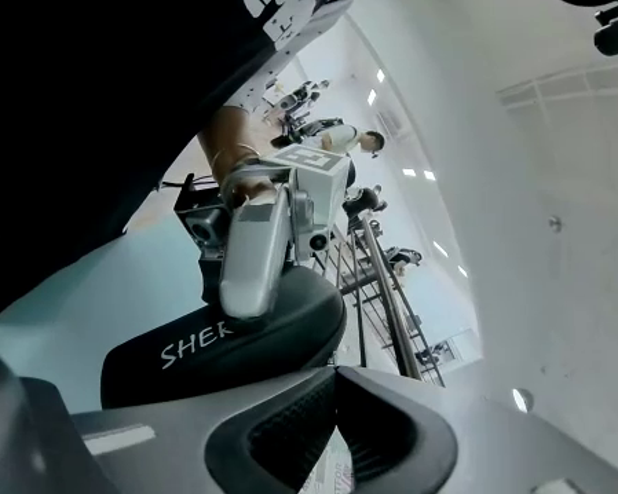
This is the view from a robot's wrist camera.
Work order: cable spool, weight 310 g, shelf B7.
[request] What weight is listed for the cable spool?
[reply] The listed weight is 310 g.
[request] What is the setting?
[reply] Bright indoor room with white walls
[request] Seen from the camera, which is farther off, the case at (222, 347) or point (288, 220)?
[reply] Point (288, 220)
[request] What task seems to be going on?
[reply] Handling a black case with grippers
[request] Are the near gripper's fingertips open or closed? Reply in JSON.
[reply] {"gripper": "closed"}
